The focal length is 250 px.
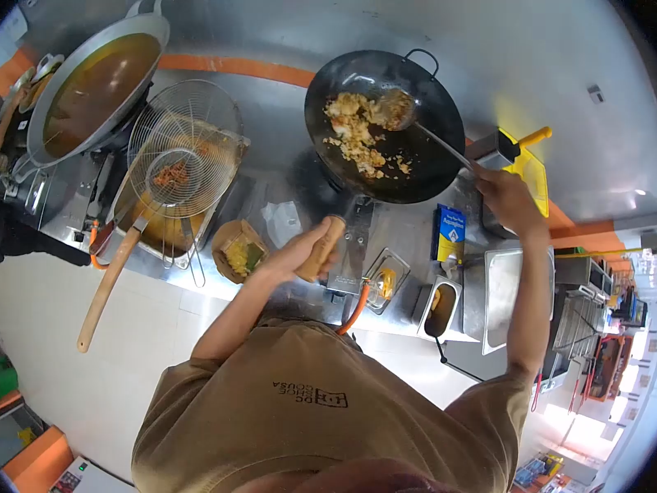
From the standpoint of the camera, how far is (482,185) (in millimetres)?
342

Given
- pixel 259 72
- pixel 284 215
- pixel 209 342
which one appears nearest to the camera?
pixel 209 342

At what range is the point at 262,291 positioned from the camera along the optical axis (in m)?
0.406

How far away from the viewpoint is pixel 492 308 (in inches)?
31.30

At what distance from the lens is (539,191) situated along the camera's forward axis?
2.355 feet

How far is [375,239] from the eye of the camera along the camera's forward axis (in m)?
0.730

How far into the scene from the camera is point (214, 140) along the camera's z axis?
49.8cm

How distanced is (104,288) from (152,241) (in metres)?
0.167

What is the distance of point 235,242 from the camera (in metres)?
0.598

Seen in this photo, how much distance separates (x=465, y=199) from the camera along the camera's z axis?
0.814 m

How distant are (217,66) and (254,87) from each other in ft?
0.771

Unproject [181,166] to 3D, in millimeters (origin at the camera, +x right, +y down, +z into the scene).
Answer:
(-350, -194, 508)

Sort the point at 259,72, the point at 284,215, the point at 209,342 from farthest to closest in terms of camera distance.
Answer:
the point at 259,72, the point at 284,215, the point at 209,342

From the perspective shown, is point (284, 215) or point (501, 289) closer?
point (284, 215)

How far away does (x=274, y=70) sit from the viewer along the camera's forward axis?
0.721 m

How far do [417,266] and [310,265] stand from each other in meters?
0.441

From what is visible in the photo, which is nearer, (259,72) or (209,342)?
(209,342)

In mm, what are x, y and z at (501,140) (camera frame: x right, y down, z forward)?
(517, -312, 568)

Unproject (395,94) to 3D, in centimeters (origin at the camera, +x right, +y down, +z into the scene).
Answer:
(15.4, -34.3, 48.0)

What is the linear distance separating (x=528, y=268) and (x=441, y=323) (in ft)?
1.451

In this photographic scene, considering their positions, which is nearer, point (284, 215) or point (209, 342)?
point (209, 342)

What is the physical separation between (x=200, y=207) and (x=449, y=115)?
2.081 ft

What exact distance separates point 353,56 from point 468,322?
84.9 cm
